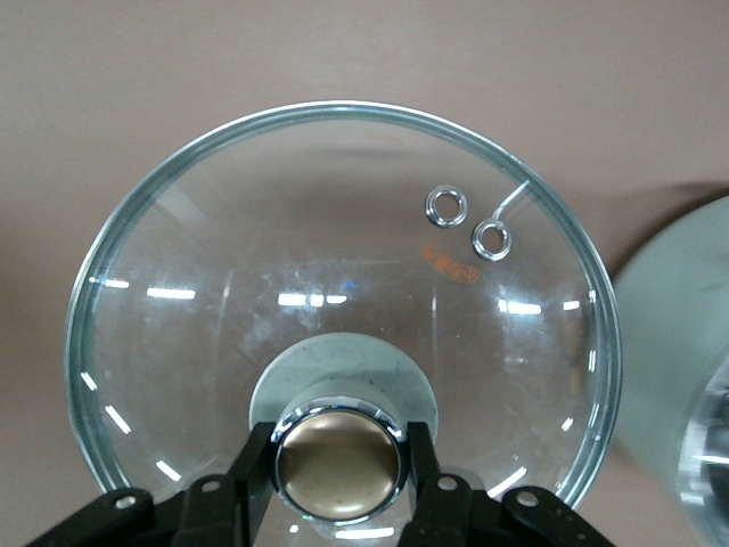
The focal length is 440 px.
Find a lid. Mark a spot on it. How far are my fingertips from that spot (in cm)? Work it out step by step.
Where the fingertips would meet: at (340, 445), depth ~ 16.4 cm
Lid: at (362, 221), depth ~ 27.8 cm
Forward = object depth - fingertip depth = 27.8 - 16.4 = 11.4 cm
Right of the fingertips ~ 0.7 cm
Down from the fingertips ~ -9.8 cm
Total distance = sqrt(forward**2 + right**2 + down**2) = sqrt(11.4**2 + 0.7**2 + (-9.8)**2) = 15.0 cm
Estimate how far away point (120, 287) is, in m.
0.20
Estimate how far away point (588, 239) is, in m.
0.19
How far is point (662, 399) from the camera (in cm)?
25.6
